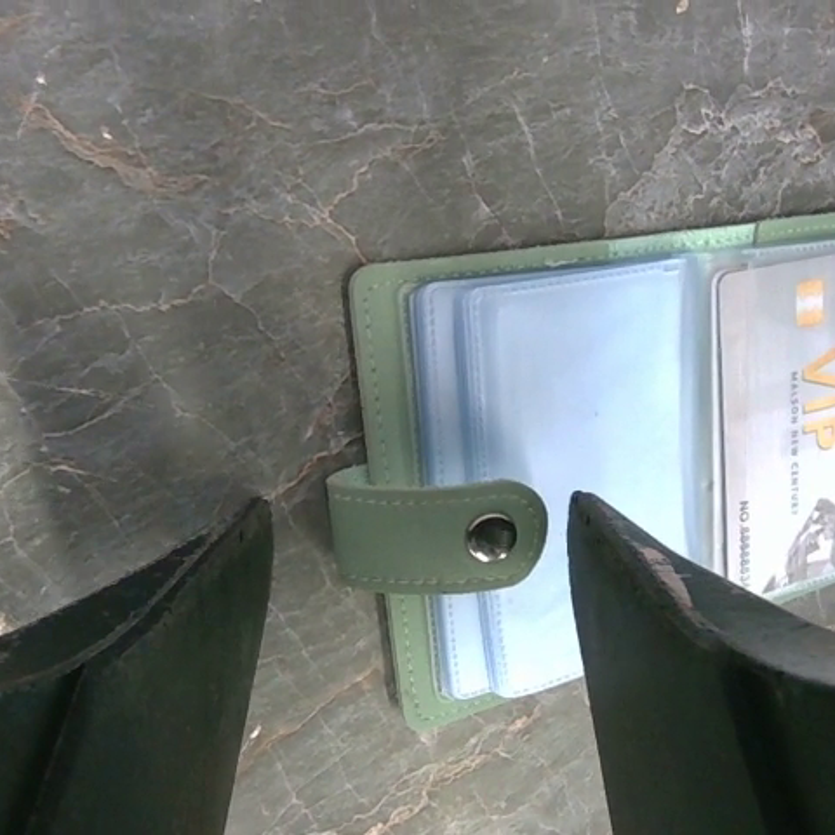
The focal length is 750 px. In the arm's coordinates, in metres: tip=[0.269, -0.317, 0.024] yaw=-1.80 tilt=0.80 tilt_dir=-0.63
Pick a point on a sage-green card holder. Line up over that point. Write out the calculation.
Sage-green card holder: pixel (421, 547)
Going straight down, the gripper lands at: (416, 514)
Offset right in the image ~ -0.002 m
Offset up in the image ~ -0.004 m
Image right, in the arm's axes = (cos(yaw), sin(yaw)) = (cos(-1.80), sin(-1.80)) = (-0.227, -0.974)
Image up, in the arm's axes = (-sin(yaw), cos(yaw)) = (0.974, -0.227)
Move = offset right * image right + offset up * image up = -0.002 * (-0.227, -0.974) + (-0.004) * (0.974, -0.227) = (-0.003, 0.003) m
Goal = tip + move = (0.269, -0.317) + (-0.003, 0.003) = (0.266, -0.314) m
Distance to move = sqrt((-0.003)**2 + 0.003**2) = 0.004 m
Lined up before moving (within 0.02 m)? 0.004 < 0.02, so yes
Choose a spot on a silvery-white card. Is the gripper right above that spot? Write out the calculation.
Silvery-white card: pixel (806, 312)
Going straight down, the gripper lands at: (416, 514)
Offset right in the image ~ 0.103 m
Offset up in the image ~ 0.038 m
Image right, in the arm's axes = (cos(yaw), sin(yaw)) = (cos(-1.80), sin(-1.80)) = (-0.227, -0.974)
Image up, in the arm's axes = (-sin(yaw), cos(yaw)) = (0.974, -0.227)
Move = offset right * image right + offset up * image up = 0.103 * (-0.227, -0.974) + 0.038 * (0.974, -0.227) = (0.014, -0.109) m
Goal = tip + move = (0.269, -0.317) + (0.014, -0.109) = (0.283, -0.426) m
Distance to move = sqrt(0.014**2 + (-0.109)**2) = 0.110 m
Lined up (within 0.02 m)? 0.110 >= 0.02, so no
